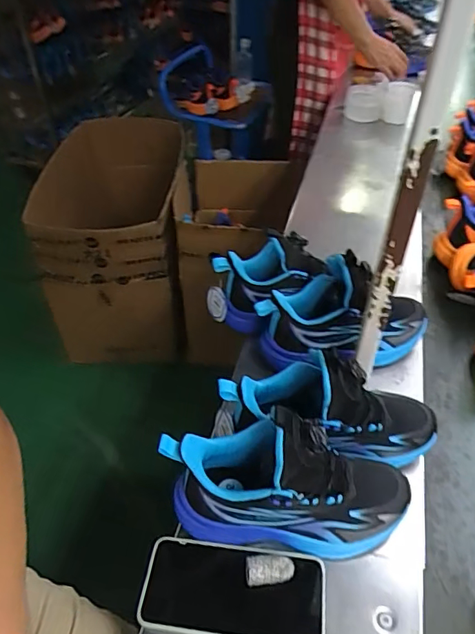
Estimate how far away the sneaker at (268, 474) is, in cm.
44.3
